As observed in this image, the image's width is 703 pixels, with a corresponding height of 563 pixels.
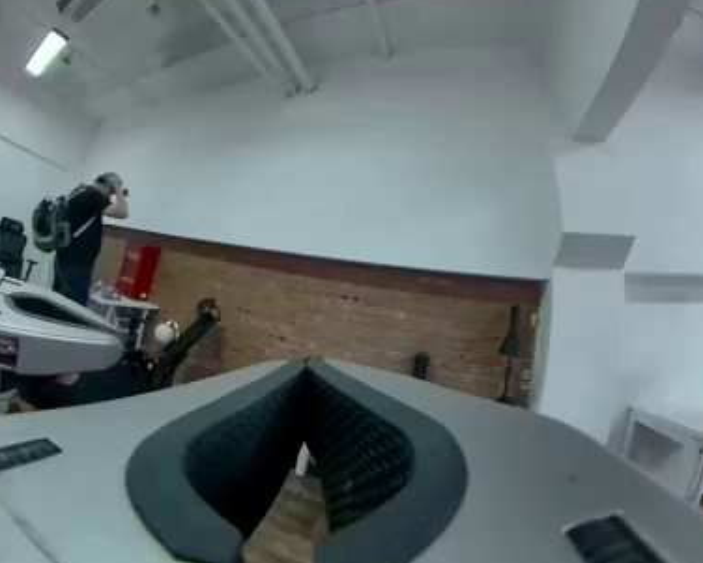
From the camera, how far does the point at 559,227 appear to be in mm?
1210

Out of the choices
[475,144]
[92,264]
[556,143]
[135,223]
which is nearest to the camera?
[556,143]

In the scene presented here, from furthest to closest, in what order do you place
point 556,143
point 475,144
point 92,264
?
point 92,264 > point 475,144 > point 556,143

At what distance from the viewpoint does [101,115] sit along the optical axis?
273.8 centimetres

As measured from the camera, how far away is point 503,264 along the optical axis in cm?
144.2

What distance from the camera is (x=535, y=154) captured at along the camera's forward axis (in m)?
1.403

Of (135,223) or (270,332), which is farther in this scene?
(135,223)

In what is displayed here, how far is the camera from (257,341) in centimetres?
194.2

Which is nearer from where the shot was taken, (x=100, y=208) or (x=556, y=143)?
(x=556, y=143)

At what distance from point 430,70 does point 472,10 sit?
0.511m

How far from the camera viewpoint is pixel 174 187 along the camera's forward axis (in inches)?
86.04

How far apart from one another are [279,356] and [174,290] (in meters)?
1.177

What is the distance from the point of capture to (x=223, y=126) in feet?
6.904

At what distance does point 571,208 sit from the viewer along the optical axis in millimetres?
1166

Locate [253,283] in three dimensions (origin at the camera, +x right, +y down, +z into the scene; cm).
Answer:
(-71.3, 3.0, 199.8)

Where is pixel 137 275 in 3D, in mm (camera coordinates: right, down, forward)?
(-1918, 33, 2143)

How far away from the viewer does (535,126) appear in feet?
4.624

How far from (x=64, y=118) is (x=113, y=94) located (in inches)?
48.76

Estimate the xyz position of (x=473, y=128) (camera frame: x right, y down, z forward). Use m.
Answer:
(0.788, -0.904, 1.522)

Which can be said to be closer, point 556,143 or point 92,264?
point 556,143

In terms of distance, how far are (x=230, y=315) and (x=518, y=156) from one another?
2.197 meters

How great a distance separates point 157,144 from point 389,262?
2.777 meters

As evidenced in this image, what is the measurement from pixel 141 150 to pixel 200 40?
154.4 cm
